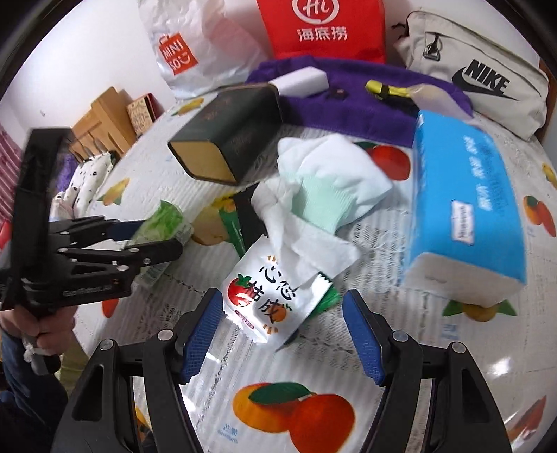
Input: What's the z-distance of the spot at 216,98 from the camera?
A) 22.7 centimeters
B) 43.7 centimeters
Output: A
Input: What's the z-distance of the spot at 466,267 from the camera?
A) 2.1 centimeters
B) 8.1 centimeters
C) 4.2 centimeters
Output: B
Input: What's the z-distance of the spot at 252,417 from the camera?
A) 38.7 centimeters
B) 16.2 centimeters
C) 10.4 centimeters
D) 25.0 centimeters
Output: C
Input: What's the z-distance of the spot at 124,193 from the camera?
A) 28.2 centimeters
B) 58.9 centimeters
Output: A
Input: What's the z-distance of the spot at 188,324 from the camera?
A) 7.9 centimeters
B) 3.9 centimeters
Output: A
